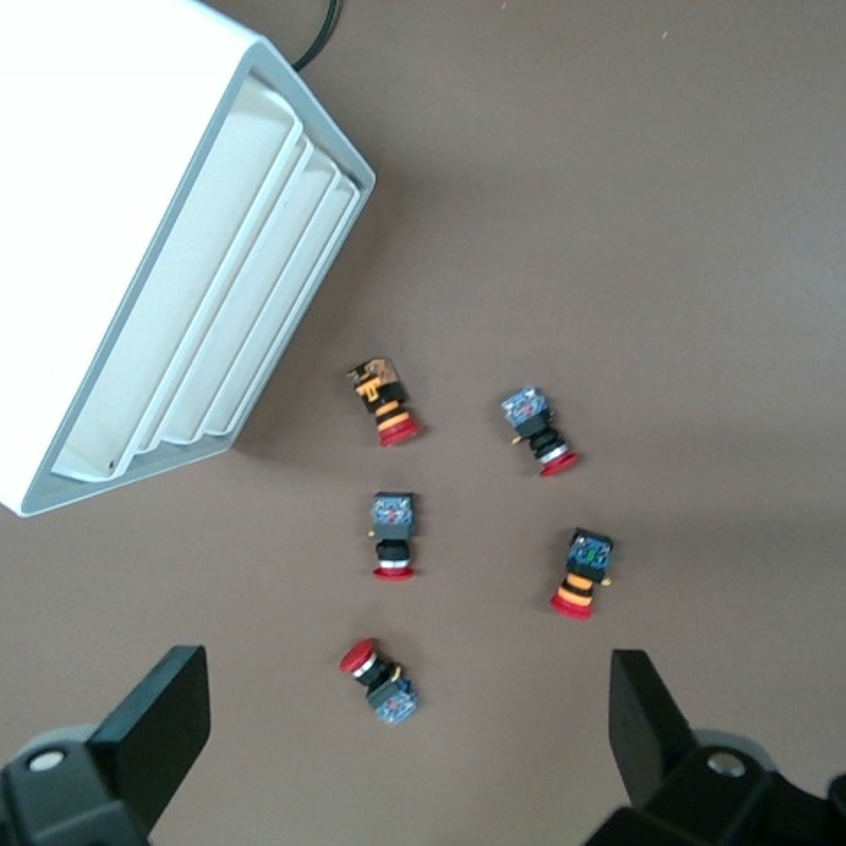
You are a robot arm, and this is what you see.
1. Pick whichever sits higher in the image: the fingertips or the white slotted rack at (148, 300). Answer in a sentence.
The white slotted rack at (148, 300) is higher in the image.
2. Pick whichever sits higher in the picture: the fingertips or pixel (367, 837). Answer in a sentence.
The fingertips are higher in the picture.
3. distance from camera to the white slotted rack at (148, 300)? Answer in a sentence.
Judging by eye, the white slotted rack at (148, 300) is 376 millimeters from the camera.
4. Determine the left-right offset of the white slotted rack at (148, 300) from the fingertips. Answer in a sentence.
Laterally, the white slotted rack at (148, 300) lies away from the gripper tips by 157 millimeters to the left.
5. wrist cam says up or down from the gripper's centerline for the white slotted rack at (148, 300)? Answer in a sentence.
Judging by the wrist camera, the tool tip reaches alignment with the white slotted rack at (148, 300) by moving up.
